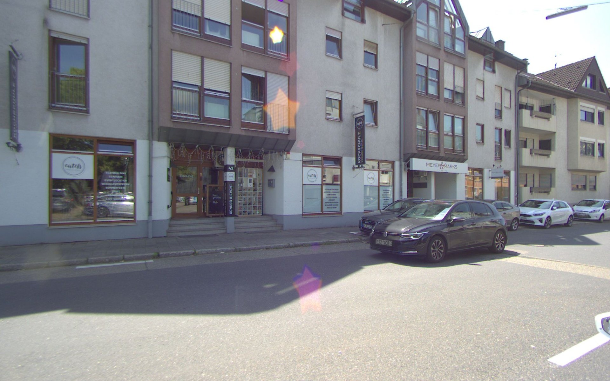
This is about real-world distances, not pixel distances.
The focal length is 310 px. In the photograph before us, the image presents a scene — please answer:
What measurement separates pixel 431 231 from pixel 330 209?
7.30 metres

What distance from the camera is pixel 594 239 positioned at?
1060cm

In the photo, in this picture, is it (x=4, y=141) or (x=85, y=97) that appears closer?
(x=4, y=141)

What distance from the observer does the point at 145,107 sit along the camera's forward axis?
10.3m

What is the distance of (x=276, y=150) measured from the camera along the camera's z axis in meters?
13.1

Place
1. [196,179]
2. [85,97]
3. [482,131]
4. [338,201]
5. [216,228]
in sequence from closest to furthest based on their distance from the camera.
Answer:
[85,97]
[216,228]
[196,179]
[338,201]
[482,131]

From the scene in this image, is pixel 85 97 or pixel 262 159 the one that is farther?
pixel 262 159

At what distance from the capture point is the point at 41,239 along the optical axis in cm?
883

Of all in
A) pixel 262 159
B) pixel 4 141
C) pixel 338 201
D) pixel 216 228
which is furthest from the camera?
pixel 338 201

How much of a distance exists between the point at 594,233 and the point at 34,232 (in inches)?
764

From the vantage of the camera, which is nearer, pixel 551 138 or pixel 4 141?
pixel 4 141

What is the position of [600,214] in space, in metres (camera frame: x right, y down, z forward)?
(19.43, 1.38, 20.70)

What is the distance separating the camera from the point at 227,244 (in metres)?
8.95

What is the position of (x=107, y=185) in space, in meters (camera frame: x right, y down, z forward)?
(-6.32, -0.21, 9.88)

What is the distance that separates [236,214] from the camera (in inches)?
496

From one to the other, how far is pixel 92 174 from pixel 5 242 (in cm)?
267

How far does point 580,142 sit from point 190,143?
105 ft

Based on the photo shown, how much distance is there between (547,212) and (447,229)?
504 inches

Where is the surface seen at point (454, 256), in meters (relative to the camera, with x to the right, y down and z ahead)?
(3.52, 1.48, 7.51)

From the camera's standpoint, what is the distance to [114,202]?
1011 cm

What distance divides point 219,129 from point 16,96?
17.9ft

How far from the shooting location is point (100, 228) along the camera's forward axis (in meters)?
9.62

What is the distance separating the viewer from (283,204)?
13.0m
